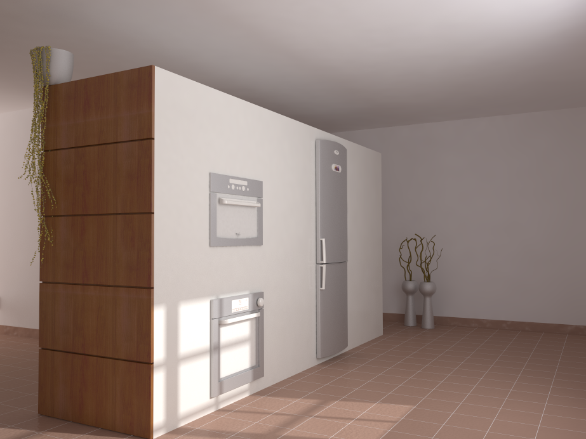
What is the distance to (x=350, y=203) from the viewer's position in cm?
544

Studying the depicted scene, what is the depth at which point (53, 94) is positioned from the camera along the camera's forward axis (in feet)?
11.1

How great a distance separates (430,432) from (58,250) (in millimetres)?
2373

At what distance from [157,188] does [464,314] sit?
4868 millimetres

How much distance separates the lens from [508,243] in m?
6.60

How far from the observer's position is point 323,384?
4.08m

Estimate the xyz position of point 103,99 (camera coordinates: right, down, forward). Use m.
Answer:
(-1.08, -0.69, 3.19)

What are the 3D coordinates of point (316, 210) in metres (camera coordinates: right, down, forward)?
(0.20, -0.07, 4.76)

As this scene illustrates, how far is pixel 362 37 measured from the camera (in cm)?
403

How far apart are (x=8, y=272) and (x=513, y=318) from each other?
575cm

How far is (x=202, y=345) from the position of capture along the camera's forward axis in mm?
3356

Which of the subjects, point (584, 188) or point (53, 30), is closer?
point (53, 30)

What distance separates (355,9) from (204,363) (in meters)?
2.38

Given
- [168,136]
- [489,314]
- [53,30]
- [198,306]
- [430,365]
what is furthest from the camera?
[489,314]

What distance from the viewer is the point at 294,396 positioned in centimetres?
378

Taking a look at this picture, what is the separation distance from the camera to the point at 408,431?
10.2ft

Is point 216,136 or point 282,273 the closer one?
point 216,136

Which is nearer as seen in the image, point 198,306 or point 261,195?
point 198,306

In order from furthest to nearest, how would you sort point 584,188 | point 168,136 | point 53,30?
point 584,188, point 53,30, point 168,136

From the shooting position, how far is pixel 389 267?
7260 mm

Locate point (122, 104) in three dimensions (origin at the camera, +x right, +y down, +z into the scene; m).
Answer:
(-0.95, -0.64, 3.11)

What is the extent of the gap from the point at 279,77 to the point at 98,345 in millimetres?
2897

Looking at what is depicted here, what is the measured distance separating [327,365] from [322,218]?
1229 mm
